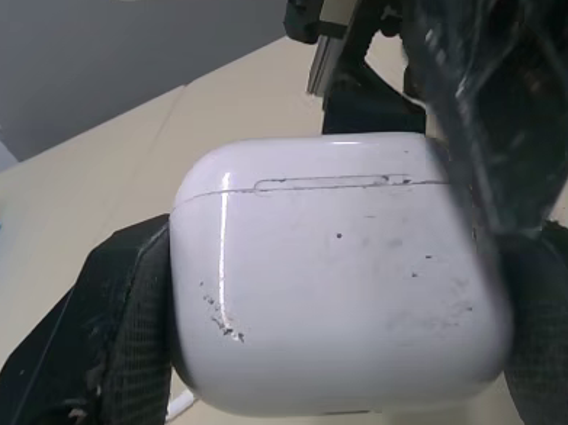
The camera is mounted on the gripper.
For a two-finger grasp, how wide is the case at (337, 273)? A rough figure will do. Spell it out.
Forty-five millimetres
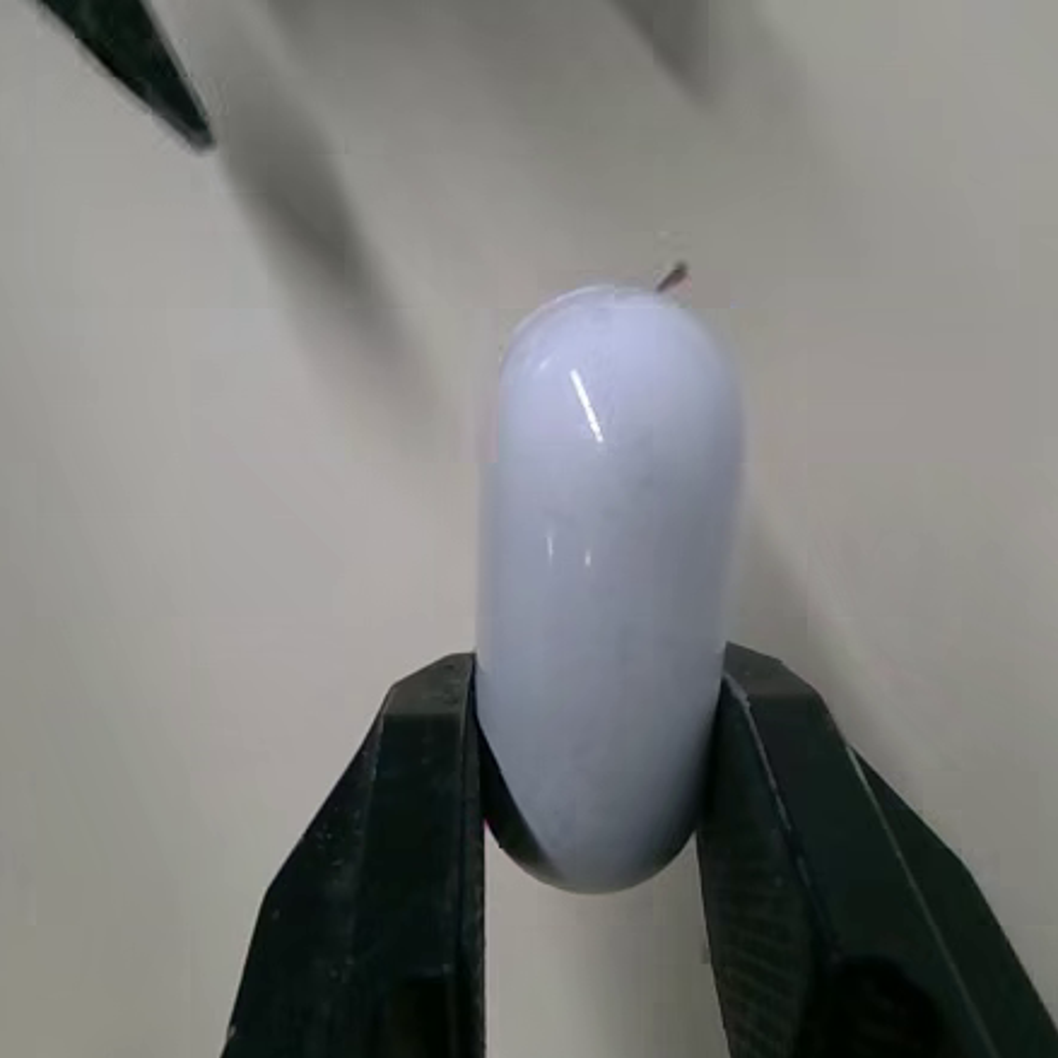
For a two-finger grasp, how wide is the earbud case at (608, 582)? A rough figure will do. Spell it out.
Nineteen millimetres
